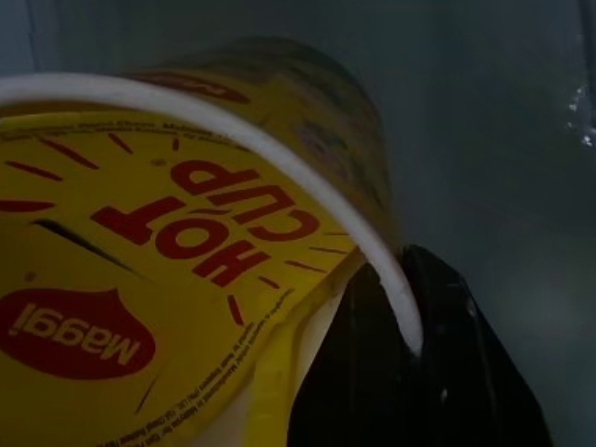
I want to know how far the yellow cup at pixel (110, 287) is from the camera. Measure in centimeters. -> 11.9 centimeters
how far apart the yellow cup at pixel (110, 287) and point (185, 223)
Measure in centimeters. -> 1.7 centimeters
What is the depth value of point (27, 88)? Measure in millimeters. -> 70 millimeters
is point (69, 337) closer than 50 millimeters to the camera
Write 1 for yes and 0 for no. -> 0
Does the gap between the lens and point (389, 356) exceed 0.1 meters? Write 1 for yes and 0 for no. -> 0
